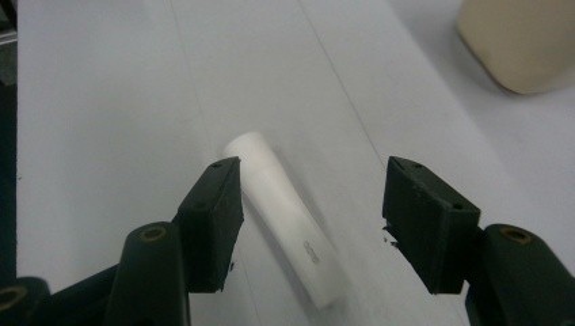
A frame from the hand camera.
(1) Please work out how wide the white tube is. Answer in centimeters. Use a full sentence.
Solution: Side to side, the width of the white tube is about 2.0 centimeters.
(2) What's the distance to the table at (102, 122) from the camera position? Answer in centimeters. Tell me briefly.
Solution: The table sits 17.7 centimeters from the camera.
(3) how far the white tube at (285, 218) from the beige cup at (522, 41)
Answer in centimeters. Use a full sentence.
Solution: The 3D distance between the white tube and the beige cup comes to 16.3 centimeters.
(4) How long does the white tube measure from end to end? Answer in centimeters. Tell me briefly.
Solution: The estimated length of the white tube is 8.8 centimeters.
